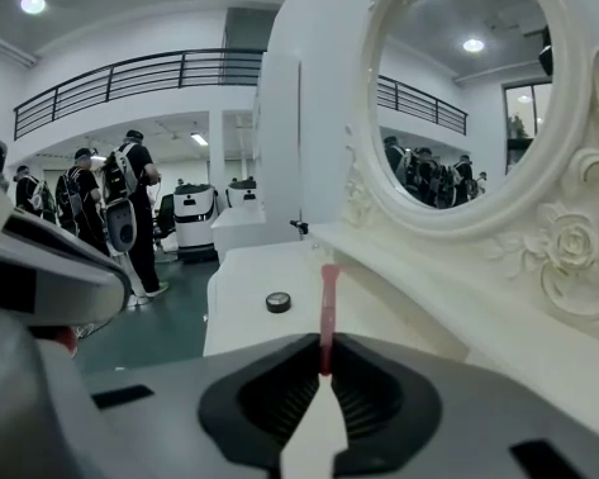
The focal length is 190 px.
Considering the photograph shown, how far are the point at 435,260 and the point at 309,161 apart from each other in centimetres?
90.6

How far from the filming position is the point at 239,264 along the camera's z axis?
588 millimetres

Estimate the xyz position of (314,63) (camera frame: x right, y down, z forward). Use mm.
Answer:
(49, -958, 822)

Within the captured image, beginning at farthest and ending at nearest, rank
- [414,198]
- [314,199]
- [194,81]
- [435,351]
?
1. [194,81]
2. [314,199]
3. [414,198]
4. [435,351]

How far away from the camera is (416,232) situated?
0.333 meters

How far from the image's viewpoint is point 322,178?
0.871 meters

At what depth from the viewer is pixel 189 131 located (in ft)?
12.257

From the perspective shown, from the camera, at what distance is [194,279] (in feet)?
7.221

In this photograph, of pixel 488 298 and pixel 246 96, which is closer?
pixel 488 298

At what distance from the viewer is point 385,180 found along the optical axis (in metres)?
0.429

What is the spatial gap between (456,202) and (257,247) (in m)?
0.652

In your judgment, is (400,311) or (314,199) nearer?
(400,311)

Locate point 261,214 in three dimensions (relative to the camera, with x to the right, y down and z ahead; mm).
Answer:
(-312, -200, 1557)

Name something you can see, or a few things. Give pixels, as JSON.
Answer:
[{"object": "stick", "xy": [328, 317]}]

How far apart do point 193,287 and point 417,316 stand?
7.399 ft

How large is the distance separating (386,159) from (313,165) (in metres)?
0.581

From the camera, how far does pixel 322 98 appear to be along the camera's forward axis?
2.550 ft

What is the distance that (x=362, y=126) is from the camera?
1.553ft
